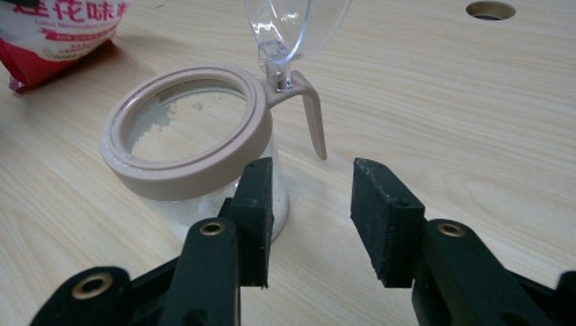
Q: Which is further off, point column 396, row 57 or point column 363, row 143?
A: The more distant is point column 396, row 57.
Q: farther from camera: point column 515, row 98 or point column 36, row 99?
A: The farther one is point column 36, row 99.
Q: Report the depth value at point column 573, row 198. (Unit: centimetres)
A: Depth: 18.4cm.
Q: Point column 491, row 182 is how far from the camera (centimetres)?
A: Around 19.8cm.
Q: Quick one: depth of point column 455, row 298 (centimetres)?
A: Roughly 5.3cm.
